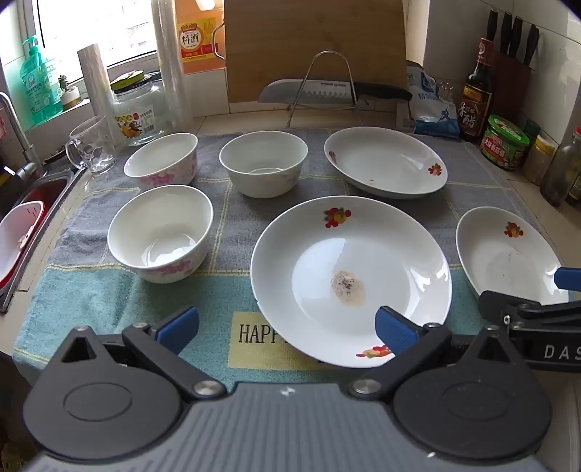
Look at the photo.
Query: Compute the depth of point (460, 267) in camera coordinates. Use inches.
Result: The distance between the lens and point (460, 267) is 10.0 inches.
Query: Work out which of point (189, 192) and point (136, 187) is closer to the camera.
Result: Looking at point (189, 192) and point (136, 187), the camera sits closer to point (189, 192).
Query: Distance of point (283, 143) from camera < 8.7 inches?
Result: No
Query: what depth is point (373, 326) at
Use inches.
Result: The estimated depth of point (373, 326) from the camera is 8.4 inches.
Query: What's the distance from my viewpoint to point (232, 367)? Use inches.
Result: Measured from the camera, point (232, 367) is 7.8 inches away.
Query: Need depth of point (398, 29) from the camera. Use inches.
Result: Point (398, 29) has a depth from the camera of 14.8 inches.
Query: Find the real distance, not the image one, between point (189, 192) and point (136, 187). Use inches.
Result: Point (136, 187) lies at a distance from point (189, 192) of about 6.4 inches.
